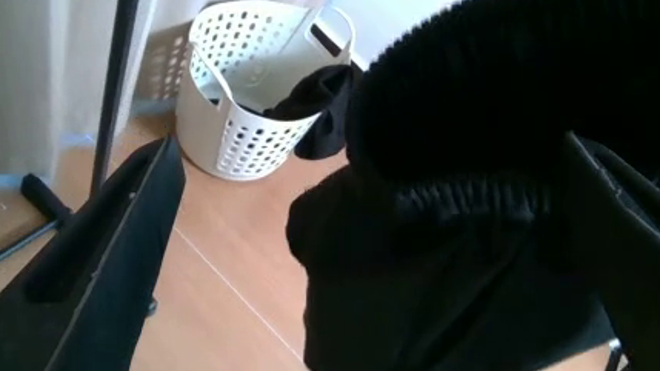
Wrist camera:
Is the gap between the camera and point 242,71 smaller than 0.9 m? no
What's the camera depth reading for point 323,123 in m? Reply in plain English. From the lens, point 323,123 is about 1.20 m away.
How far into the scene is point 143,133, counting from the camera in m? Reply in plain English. The camera is separated from point 143,133 by 1.32 m.
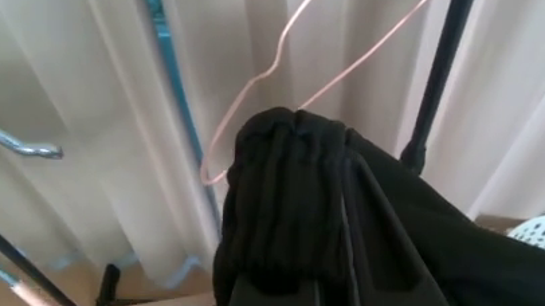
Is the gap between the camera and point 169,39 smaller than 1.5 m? yes
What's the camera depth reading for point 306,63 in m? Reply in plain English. From the lens, point 306,63 is about 0.73 m away.
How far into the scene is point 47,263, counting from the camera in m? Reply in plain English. The camera is separated from point 47,263 by 1.35 m.
